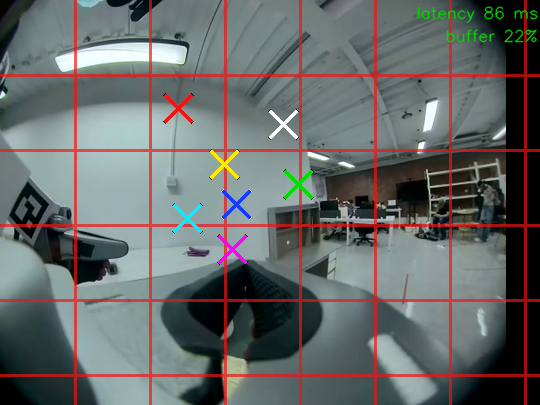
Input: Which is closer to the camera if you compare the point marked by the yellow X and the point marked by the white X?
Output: The point marked by the yellow X, by the look of it.
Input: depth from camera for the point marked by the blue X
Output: 4.5 ft or so.
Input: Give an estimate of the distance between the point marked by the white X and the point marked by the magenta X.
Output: 6.1 ft or so.
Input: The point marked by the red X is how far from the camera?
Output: Around 3.4 ft.
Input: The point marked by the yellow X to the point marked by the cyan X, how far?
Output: ~2.1 ft
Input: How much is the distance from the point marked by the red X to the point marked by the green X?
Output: I get 5.9 ft.
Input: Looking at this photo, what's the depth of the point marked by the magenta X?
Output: Approximately 4.3 ft.
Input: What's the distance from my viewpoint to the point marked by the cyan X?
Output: Around 3.6 ft.
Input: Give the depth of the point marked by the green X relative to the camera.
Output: Estimated at 6.1 ft.
